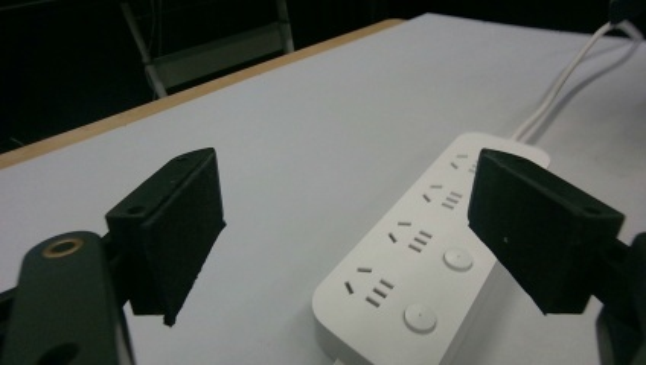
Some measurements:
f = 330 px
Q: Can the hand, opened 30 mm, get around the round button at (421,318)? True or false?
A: true
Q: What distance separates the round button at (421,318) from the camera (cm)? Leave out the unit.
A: 15.6
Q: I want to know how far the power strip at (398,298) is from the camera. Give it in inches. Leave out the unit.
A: 6.5
